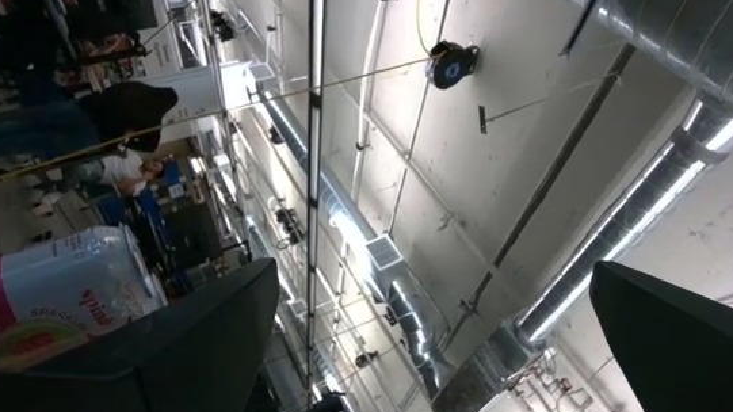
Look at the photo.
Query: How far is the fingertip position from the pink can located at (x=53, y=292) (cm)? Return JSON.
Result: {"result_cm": 20.8}
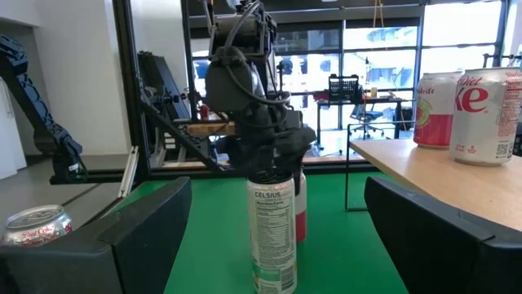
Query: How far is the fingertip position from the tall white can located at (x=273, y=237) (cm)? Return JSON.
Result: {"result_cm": 18.7}
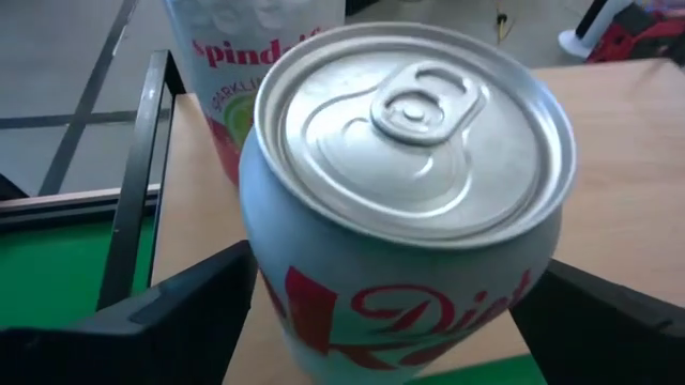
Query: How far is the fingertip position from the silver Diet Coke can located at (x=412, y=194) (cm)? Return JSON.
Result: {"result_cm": 5.4}
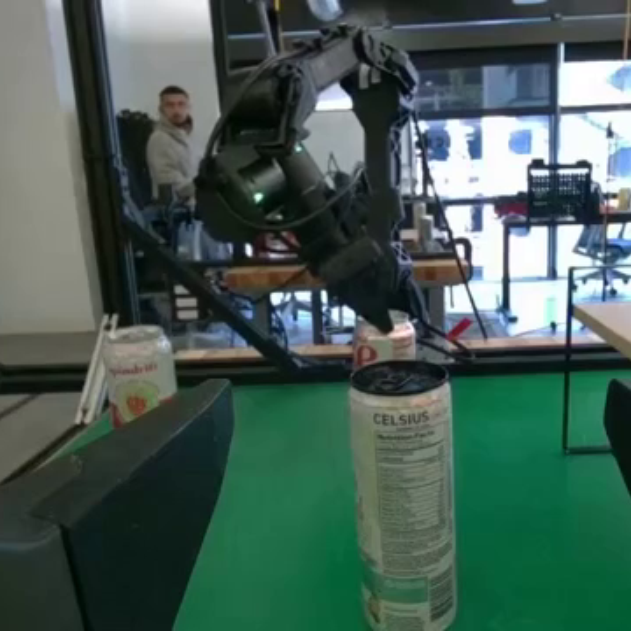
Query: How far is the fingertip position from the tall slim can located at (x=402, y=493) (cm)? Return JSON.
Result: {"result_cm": 18.2}
